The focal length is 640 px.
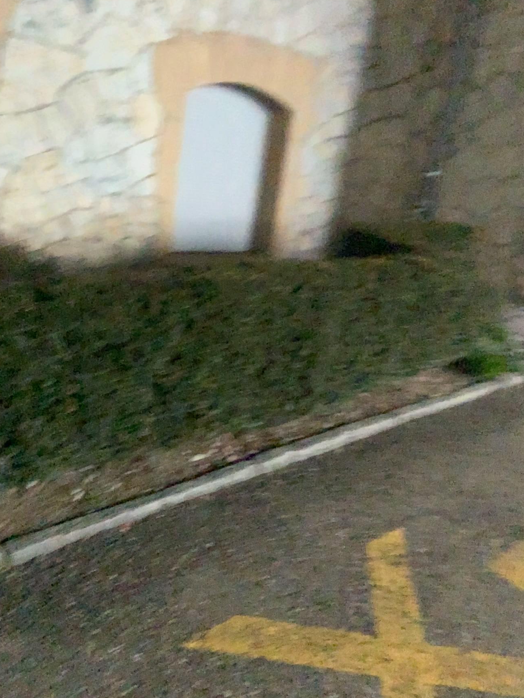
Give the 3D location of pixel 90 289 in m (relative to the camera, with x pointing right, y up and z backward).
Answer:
(-0.57, 0.20, -2.15)

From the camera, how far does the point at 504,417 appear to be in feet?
11.9

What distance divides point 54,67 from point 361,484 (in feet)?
12.4

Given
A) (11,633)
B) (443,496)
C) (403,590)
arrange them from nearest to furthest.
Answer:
(11,633) → (403,590) → (443,496)

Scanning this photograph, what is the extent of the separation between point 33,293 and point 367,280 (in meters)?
1.50

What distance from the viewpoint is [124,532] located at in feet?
7.25

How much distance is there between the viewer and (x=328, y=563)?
2.24 meters

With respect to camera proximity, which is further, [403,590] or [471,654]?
[403,590]

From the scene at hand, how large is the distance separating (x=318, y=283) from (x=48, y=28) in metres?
3.25

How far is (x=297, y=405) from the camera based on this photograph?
2.75m

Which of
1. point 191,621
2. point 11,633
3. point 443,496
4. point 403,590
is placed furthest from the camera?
point 443,496

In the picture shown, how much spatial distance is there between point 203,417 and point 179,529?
1.36 ft

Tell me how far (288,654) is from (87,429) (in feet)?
3.03

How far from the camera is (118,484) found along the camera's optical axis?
2.43 meters

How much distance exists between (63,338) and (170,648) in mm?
955

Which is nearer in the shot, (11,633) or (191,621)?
(11,633)

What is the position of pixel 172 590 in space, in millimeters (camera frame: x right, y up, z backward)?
(-275, -746, -2007)

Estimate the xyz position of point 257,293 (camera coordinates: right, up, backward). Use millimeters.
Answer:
(-15, 222, -2535)

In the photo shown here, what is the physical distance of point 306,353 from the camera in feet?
8.91

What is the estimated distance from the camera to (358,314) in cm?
290

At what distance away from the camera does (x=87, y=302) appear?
6.80 feet

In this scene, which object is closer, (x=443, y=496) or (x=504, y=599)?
(x=504, y=599)

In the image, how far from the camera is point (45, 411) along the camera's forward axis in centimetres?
201
